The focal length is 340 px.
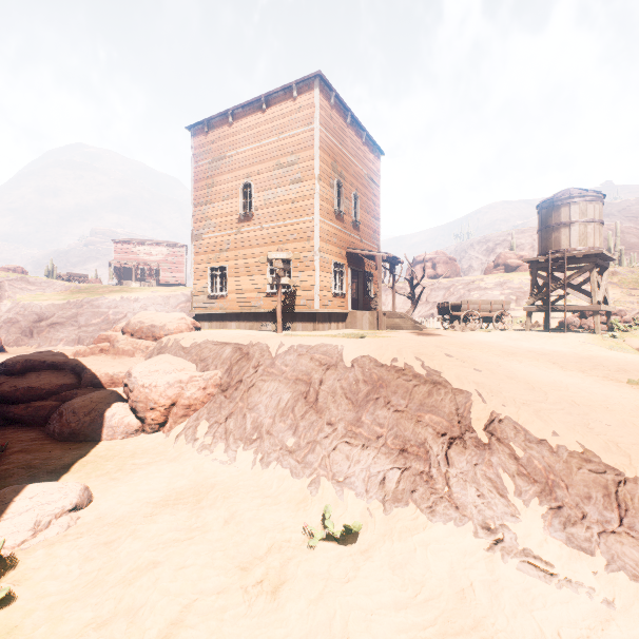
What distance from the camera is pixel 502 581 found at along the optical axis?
12.6ft

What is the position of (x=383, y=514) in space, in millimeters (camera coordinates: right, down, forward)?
(931, 2852, 4995)

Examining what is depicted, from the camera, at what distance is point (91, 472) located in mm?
6472

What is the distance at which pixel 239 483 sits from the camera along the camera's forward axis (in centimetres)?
611

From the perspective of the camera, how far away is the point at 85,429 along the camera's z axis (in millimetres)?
8159

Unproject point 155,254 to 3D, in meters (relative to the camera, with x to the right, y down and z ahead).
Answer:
(-25.25, -10.03, 51.35)

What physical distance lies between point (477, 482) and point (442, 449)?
2.25ft

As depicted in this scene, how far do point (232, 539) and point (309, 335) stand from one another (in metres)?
7.27

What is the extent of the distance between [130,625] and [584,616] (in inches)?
177

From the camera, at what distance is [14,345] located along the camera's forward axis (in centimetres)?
3090

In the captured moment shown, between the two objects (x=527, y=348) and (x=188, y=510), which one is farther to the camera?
(x=527, y=348)

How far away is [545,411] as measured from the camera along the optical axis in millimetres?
5927

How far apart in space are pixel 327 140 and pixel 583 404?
13993 mm

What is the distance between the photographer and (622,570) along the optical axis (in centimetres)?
376

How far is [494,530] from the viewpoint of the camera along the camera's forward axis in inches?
172

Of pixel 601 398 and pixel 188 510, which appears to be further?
pixel 601 398

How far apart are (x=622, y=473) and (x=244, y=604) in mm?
4954

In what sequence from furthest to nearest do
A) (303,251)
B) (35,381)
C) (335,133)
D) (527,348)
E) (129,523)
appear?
1. (335,133)
2. (303,251)
3. (527,348)
4. (35,381)
5. (129,523)

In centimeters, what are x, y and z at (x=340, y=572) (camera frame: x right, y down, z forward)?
(24, 301, 405)

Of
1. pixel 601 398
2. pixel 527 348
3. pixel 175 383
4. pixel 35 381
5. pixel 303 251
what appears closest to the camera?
pixel 601 398

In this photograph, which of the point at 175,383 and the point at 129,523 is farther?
the point at 175,383

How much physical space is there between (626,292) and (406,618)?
30.7 m

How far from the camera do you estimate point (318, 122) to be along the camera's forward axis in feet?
48.1
